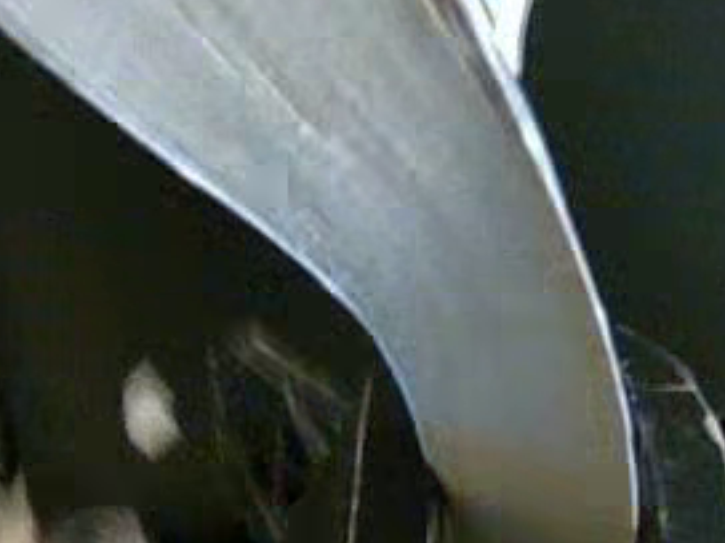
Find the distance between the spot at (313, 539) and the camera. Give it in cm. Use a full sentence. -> The distance from the camera to the spot at (313, 539) is 7.2cm.
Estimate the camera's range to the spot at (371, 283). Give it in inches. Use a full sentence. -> Relative to the camera, the spot at (371, 283) sits at a depth of 2.7in.
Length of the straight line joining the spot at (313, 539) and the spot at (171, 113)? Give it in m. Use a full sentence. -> distance from the spot at (313, 539) to the spot at (171, 113) is roughly 0.029m
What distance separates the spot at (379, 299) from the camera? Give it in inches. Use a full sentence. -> The spot at (379, 299) is at a depth of 2.7in.
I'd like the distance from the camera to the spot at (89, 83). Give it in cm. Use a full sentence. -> Relative to the camera, the spot at (89, 83) sits at a depth of 6.4cm.
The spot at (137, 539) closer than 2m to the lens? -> yes
